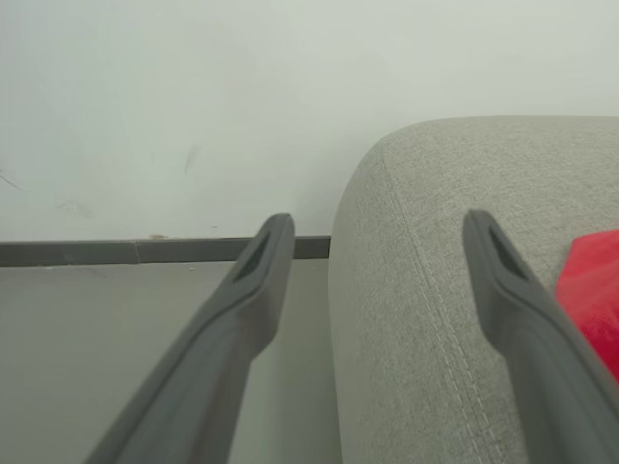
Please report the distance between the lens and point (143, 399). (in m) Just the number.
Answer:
0.068
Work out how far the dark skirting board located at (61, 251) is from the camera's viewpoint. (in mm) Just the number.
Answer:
765
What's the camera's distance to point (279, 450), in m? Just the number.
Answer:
0.523
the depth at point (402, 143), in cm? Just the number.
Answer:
38.4
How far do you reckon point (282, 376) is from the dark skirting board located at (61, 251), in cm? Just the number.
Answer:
44.5
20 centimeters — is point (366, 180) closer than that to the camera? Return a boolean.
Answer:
False
